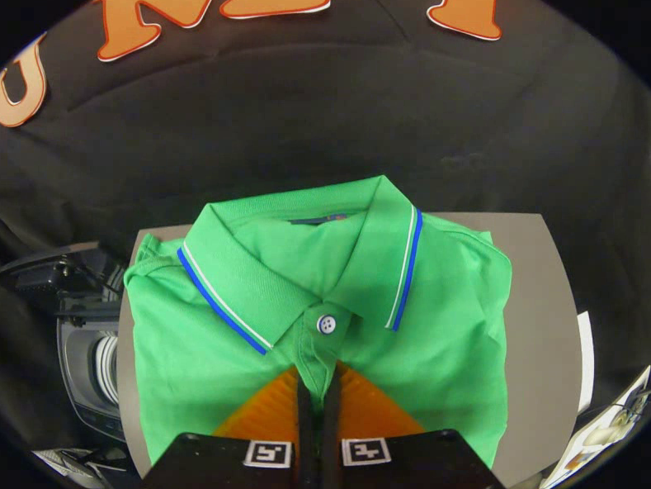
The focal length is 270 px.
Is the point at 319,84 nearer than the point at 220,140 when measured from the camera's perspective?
Yes

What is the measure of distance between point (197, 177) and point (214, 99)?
0.808ft

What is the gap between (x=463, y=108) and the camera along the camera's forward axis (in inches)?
17.94

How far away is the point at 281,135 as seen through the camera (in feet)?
1.691

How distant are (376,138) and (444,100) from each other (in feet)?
0.627

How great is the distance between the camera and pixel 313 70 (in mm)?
377

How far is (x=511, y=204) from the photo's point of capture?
80.4cm

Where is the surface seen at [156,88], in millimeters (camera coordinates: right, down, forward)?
(-315, -346, 335)

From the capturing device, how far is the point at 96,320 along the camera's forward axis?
15.81 inches

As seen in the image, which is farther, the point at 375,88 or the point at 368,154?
the point at 368,154

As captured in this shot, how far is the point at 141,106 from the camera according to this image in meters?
0.360

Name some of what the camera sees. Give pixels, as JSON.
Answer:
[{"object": "folded green polo shirt", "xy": [443, 343]}, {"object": "white printed sheet", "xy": [604, 434]}, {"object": "small dark washing machine", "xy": [87, 367]}, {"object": "grey tabletop", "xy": [538, 318]}]

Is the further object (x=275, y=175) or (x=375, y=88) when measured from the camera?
(x=275, y=175)

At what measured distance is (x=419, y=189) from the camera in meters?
0.724

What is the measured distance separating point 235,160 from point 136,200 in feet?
1.121

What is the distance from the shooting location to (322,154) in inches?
22.96

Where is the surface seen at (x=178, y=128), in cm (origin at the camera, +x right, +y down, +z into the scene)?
(-30.3, -28.4, 44.2)

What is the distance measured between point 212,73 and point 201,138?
179mm
